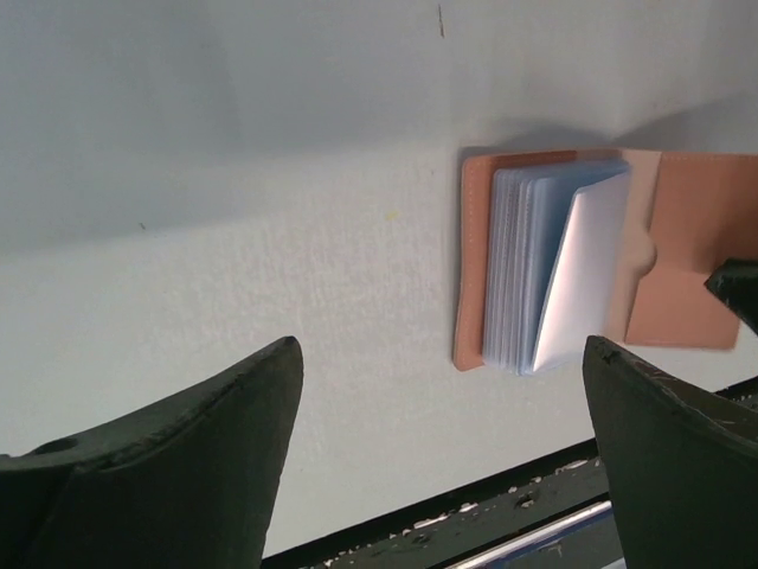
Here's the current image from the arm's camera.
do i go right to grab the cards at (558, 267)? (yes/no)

Yes.

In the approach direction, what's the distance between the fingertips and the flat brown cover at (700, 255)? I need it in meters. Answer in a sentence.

The fingertips would draw level with the flat brown cover at (700, 255) after a forward move of 0.090 meters.

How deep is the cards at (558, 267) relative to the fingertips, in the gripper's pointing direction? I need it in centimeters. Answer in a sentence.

Depth-wise, along the approach, the cards at (558, 267) lies in front of the fingers by 6.5 centimeters.

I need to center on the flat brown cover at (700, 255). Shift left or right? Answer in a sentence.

To line up with the flat brown cover at (700, 255), the gripper must shift right.

